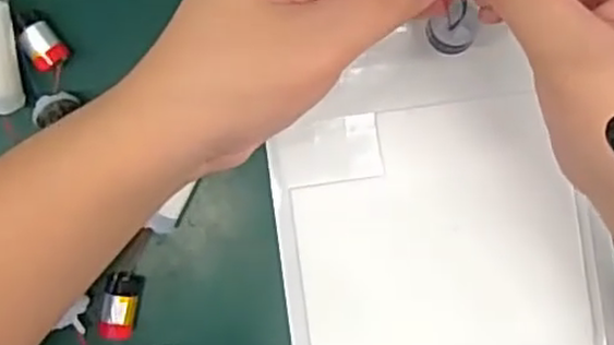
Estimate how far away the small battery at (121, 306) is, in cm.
34.8
